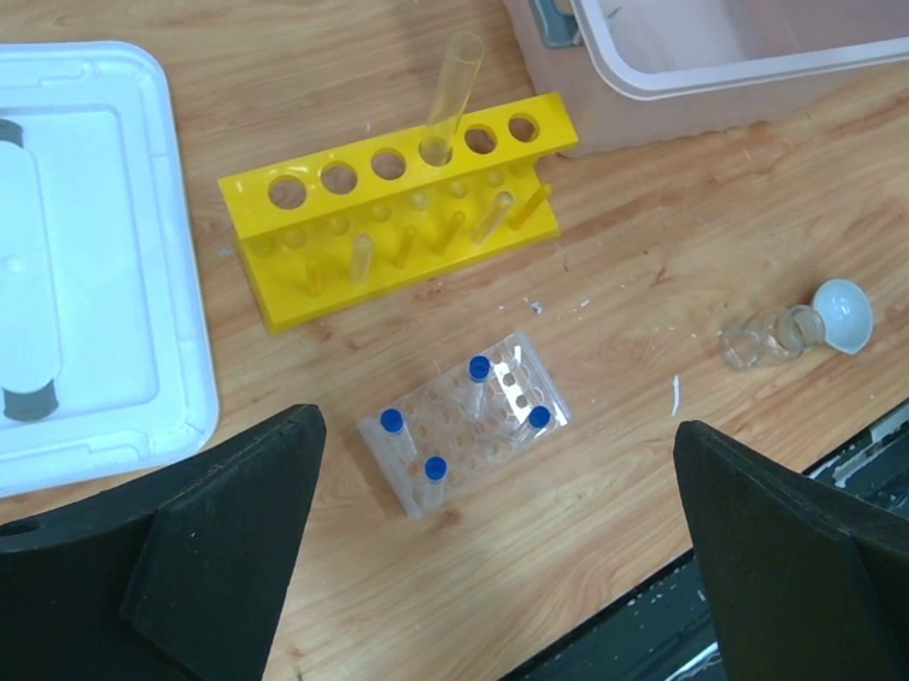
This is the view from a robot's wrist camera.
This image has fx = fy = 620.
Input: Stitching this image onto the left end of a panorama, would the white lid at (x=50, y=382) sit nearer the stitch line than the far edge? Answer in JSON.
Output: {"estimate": "no"}
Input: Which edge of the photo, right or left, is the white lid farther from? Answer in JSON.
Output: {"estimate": "right"}
